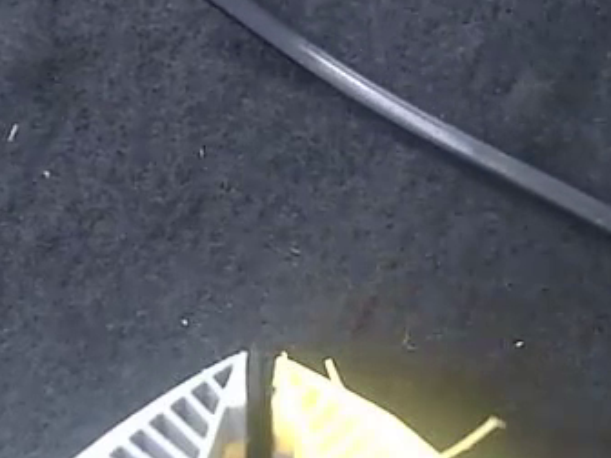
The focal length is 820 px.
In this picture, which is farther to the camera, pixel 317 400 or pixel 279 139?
pixel 279 139

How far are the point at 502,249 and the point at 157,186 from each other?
2.31 inches

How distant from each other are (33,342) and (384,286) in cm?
5.9

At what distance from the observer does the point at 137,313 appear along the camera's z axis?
139 mm

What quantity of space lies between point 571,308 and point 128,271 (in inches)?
2.86

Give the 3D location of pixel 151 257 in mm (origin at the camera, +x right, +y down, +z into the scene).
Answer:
(-26, 5, 140)

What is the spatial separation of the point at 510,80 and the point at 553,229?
1.01 inches

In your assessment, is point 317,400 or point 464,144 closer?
point 317,400

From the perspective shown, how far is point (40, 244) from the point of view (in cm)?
14.3

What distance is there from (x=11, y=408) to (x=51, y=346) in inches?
0.47

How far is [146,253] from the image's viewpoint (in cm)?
14.0

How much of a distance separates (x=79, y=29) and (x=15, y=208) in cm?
3.3

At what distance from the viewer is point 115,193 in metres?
0.142

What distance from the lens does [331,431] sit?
0.107m

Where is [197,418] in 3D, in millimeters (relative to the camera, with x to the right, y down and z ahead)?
(-14, 25, 111)

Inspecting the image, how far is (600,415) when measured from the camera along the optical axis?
126mm

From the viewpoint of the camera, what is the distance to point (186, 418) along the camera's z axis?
113mm

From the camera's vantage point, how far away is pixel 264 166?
139 millimetres

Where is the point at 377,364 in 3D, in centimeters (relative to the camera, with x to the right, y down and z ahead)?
(1.1, 2.2, 13.2)

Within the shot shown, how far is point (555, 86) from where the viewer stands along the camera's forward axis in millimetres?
134
